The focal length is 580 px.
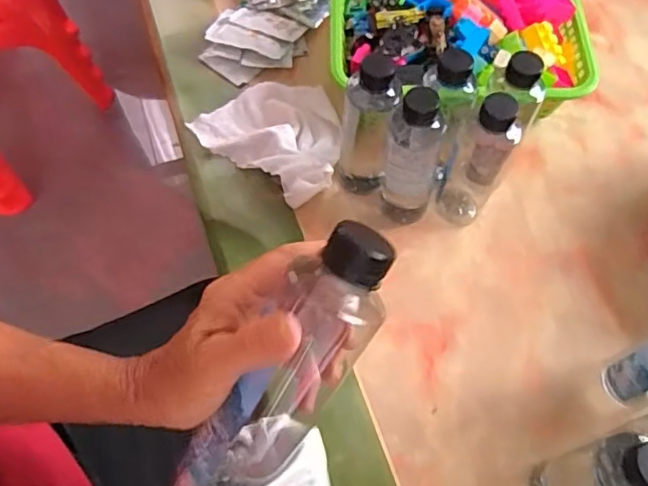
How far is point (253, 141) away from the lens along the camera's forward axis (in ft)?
2.191

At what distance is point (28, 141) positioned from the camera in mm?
1339

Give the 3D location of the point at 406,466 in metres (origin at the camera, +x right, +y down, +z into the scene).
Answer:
(0.074, 0.202, 0.524)

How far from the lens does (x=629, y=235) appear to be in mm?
636

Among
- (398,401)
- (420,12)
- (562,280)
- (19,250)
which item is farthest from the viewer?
(19,250)

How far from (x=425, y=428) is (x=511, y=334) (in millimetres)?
131

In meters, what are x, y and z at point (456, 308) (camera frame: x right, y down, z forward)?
(0.137, 0.067, 0.597)

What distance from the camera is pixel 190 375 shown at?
282 mm

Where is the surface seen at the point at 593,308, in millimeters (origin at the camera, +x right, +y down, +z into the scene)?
(278, 68, 596)

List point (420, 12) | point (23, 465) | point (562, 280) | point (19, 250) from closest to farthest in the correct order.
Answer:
point (23, 465) → point (562, 280) → point (420, 12) → point (19, 250)

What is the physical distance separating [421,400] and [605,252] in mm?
266

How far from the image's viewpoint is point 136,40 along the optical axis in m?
1.660

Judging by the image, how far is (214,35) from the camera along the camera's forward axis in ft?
2.452

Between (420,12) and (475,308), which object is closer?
(475,308)

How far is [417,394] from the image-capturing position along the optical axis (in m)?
0.557

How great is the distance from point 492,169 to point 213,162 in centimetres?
31.8

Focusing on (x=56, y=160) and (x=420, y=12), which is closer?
(x=420, y=12)

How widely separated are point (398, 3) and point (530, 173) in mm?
256

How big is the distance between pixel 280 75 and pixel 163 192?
0.641 meters

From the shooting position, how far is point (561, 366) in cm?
56.7

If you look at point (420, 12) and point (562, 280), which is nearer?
point (562, 280)

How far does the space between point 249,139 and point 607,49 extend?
0.496 metres

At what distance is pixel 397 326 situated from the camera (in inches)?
23.19
